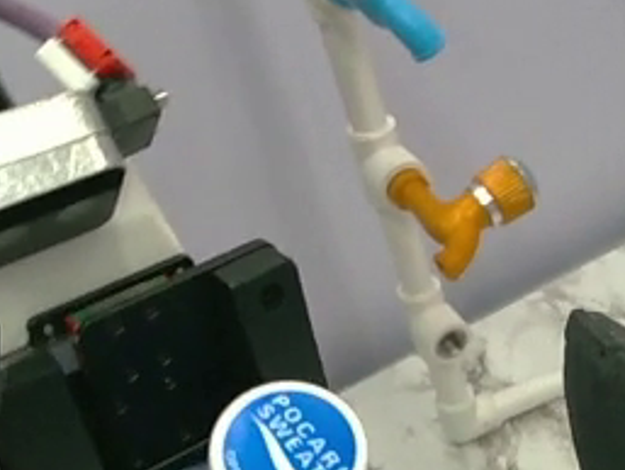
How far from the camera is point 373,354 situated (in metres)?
0.975

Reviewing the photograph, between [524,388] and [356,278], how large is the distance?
19.1 cm

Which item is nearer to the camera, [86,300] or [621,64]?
[86,300]

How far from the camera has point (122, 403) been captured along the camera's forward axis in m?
0.257

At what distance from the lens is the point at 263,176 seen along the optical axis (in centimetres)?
83.6

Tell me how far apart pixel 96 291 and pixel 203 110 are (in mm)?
542

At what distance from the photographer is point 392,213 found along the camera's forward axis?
681 mm

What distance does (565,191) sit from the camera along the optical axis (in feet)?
3.225

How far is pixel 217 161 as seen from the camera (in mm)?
812

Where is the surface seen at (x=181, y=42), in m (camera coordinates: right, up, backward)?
(-0.104, 0.153, -0.754)

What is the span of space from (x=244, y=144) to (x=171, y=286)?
565 millimetres

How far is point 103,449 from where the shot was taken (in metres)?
0.256

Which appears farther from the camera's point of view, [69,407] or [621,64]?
[621,64]

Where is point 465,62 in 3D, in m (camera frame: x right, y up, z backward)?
(0.140, 0.158, -0.868)

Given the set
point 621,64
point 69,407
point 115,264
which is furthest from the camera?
point 621,64

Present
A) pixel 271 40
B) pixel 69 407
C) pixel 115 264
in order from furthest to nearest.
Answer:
pixel 271 40 > pixel 115 264 > pixel 69 407

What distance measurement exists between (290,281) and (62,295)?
0.061 m

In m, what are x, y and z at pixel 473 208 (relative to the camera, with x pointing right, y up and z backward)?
(0.099, 0.017, -0.592)

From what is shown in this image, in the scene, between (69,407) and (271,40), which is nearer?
(69,407)

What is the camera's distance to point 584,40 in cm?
91.0

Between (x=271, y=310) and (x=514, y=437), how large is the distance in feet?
2.027

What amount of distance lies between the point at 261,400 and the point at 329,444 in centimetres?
1.5

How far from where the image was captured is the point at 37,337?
0.828 ft
